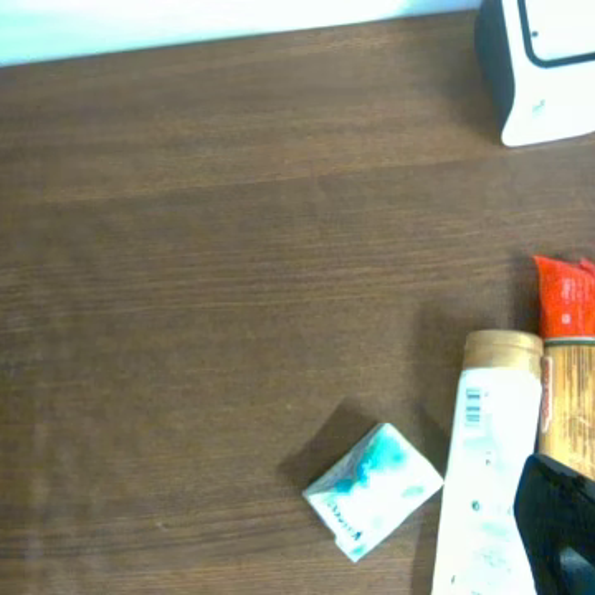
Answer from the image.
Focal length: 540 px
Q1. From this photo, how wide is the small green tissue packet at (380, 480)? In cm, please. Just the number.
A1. 5.2

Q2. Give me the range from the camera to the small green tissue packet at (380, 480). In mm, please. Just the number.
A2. 336

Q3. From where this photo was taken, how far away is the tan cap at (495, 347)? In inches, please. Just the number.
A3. 13.7

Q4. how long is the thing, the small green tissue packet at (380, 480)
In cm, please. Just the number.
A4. 7.4

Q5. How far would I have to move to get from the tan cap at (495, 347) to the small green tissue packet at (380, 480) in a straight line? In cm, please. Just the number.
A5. 11.3

